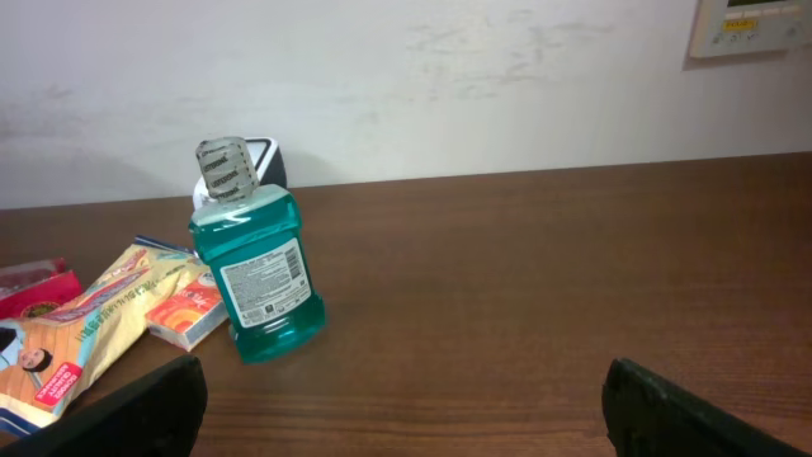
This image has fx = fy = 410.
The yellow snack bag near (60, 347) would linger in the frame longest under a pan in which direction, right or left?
left

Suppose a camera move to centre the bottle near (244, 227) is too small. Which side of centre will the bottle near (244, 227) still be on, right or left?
left

